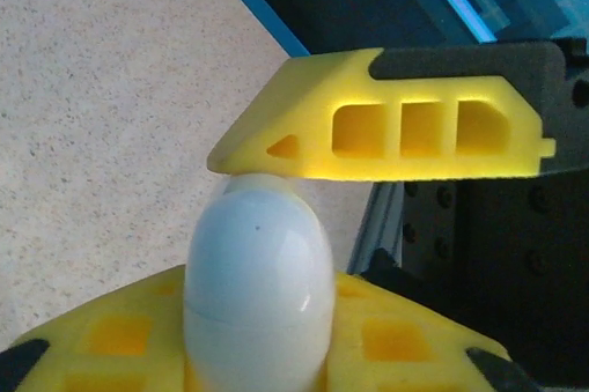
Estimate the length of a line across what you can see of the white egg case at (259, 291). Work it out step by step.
Physical size ≈ 2.1 cm
Edges: (184, 291), (335, 291)
Size in the image = 335 - 184 = 151 px
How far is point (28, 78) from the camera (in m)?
0.374
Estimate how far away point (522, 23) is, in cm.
57.2
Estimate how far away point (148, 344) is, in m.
0.063
